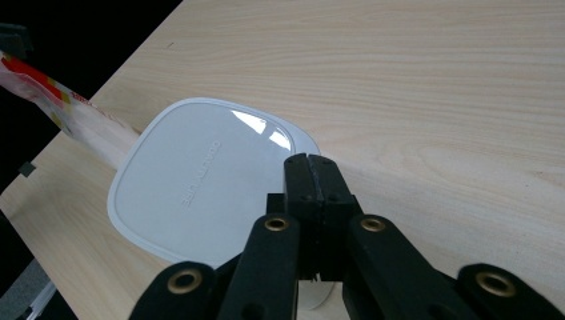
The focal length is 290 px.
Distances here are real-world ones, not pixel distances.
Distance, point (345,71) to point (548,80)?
The distance of point (345,71) from point (548,80) is about 16.7 centimeters.
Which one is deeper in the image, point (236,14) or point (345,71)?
Checking point (345,71) against point (236,14), the farther from the camera turns out to be point (236,14).
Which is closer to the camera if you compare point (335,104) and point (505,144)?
Looking at point (335,104) and point (505,144), what sits nearer the lens is point (505,144).
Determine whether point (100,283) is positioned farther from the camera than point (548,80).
yes
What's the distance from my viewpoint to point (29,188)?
Seen from the camera, point (29,188) lies at a depth of 45.1 centimeters.
